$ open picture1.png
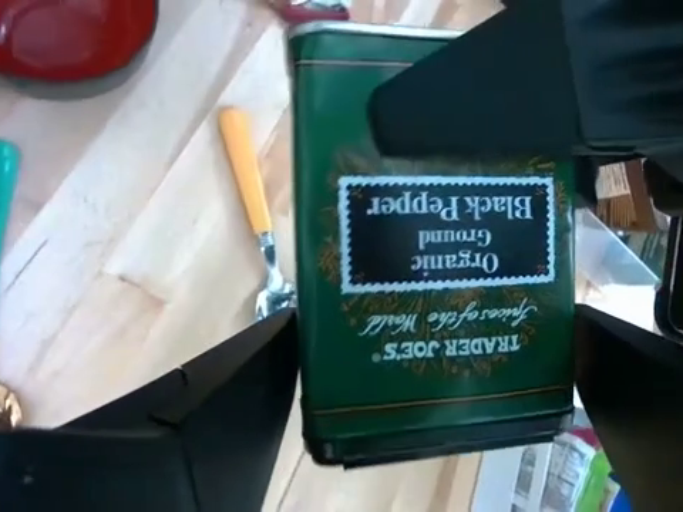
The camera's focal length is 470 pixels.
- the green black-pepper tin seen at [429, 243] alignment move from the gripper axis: left by 0.01 metres, then up by 0.03 metres
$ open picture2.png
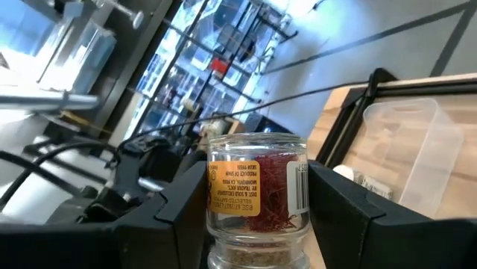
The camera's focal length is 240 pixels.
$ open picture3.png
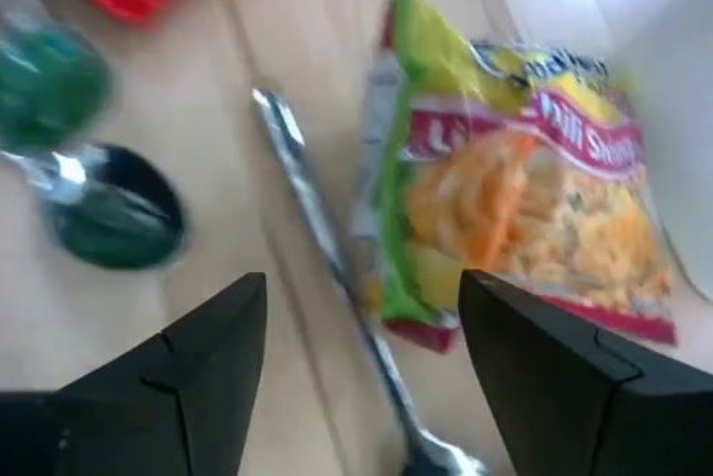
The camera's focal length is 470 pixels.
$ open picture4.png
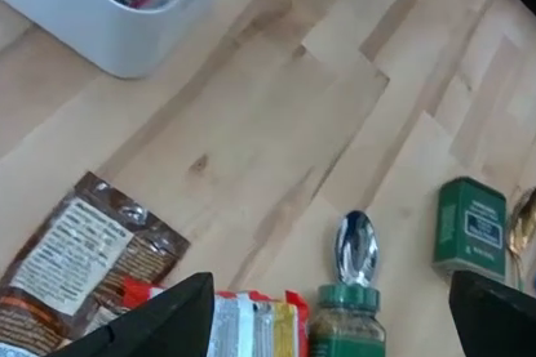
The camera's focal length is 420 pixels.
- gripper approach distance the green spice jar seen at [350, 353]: 0.12 metres
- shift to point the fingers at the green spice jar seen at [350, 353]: right by 0.02 metres, then down by 0.12 metres
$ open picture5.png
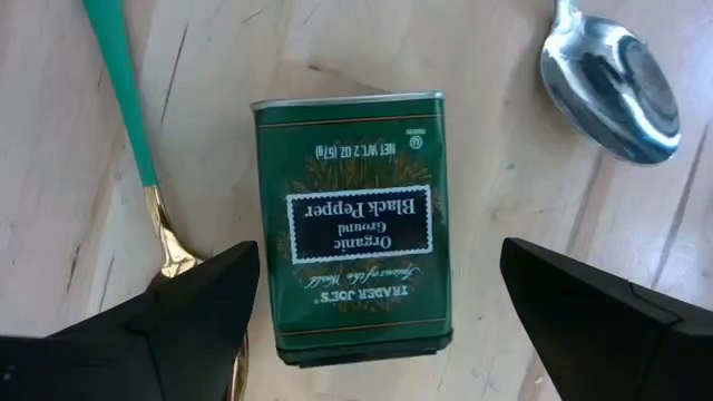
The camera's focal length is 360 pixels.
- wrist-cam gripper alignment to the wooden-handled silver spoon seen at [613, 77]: right by 0.08 metres, then up by 0.05 metres
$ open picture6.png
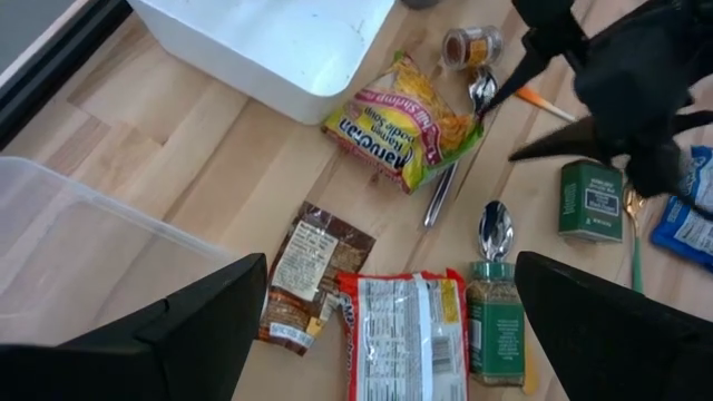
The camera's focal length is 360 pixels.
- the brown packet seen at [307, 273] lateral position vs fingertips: left by 0.06 metres
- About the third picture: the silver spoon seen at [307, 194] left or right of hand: left
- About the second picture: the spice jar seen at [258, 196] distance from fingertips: 0.03 metres
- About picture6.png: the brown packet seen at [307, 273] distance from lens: 0.32 metres
